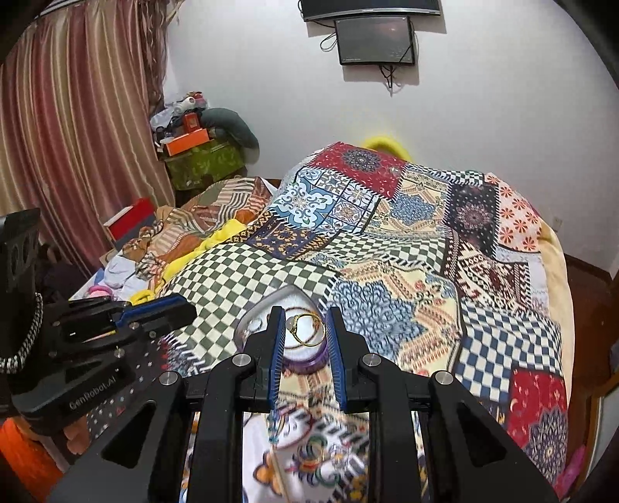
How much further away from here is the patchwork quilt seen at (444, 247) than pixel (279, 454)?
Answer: About 0.20 metres further away.
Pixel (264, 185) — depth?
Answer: That's 0.99 metres.
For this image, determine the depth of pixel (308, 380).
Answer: 0.22 metres from the camera.
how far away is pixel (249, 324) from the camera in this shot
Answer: 0.26 metres or so.
